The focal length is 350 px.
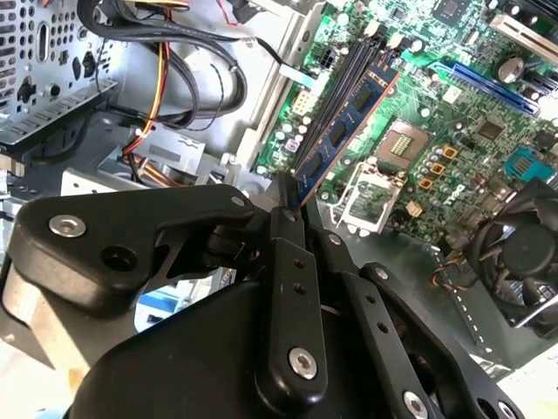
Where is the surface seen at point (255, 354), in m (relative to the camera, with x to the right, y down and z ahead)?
(-0.005, 0.029, 0.069)

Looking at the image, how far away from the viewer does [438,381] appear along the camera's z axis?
0.086m

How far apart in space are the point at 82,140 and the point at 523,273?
13.41 inches

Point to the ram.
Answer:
(345, 132)

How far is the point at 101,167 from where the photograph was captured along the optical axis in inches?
10.20

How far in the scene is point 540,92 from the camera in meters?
0.293

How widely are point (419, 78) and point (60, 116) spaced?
27.8 cm

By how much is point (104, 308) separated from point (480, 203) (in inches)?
15.09

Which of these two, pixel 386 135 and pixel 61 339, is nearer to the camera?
pixel 61 339

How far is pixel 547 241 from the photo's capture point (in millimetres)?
260

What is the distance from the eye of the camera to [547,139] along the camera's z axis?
0.308m

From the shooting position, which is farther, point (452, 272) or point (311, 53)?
point (452, 272)

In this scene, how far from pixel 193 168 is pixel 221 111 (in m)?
0.063

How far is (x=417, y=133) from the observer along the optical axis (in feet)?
1.040

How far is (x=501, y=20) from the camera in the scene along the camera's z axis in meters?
0.258

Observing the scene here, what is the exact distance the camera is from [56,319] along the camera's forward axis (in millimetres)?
65

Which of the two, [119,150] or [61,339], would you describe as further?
[119,150]

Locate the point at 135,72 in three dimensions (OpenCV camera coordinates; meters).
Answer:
(-0.127, -0.122, 0.305)
